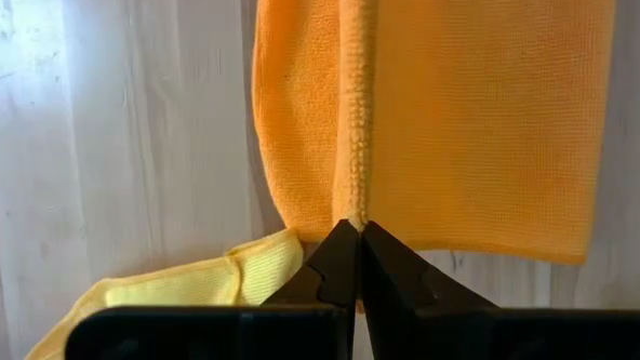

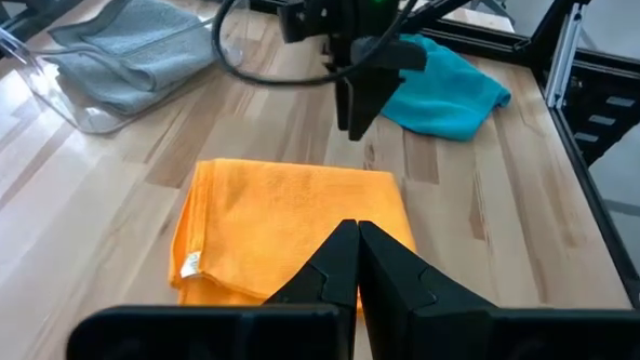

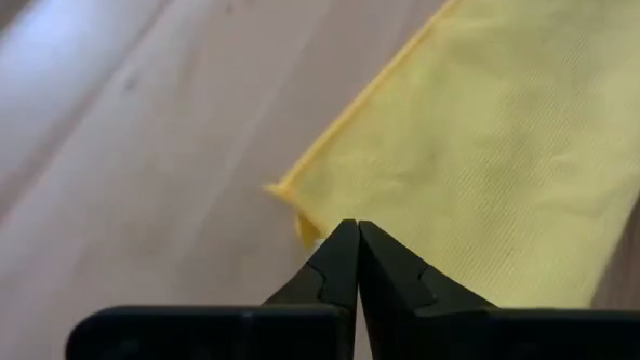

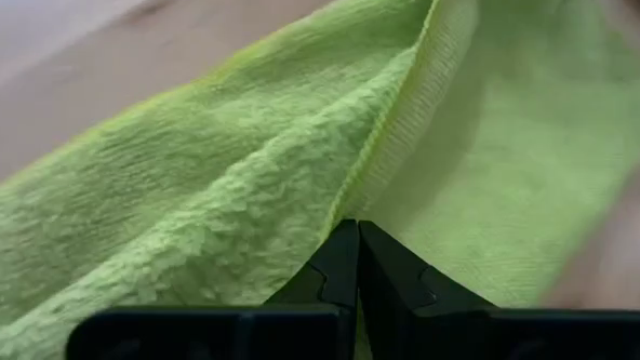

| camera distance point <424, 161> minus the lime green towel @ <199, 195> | 23 millimeters |
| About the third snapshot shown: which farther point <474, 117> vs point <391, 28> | point <391, 28> |
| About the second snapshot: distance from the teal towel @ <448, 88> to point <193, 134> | 329 millimeters |
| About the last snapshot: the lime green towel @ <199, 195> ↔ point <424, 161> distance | 78 millimeters |
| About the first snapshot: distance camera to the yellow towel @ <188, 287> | 225 millimeters |
